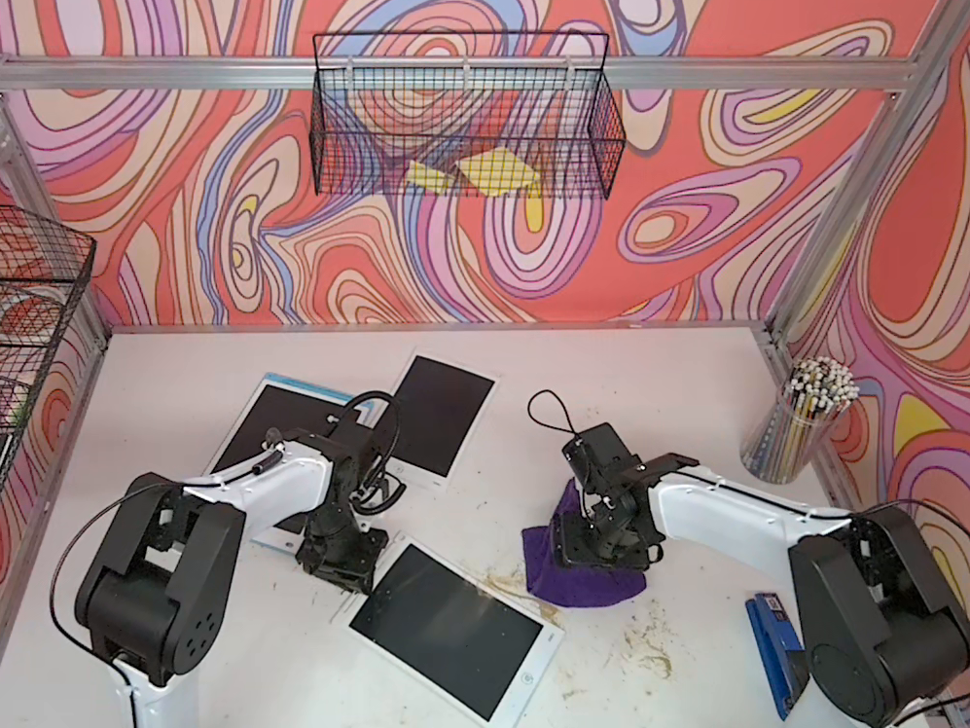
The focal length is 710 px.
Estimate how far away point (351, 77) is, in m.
0.89
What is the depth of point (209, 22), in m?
0.89
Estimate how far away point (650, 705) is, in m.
0.84
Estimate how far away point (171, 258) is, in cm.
115.8
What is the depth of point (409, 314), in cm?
125.6
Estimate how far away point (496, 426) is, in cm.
110.7
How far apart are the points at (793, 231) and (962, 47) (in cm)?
31.7
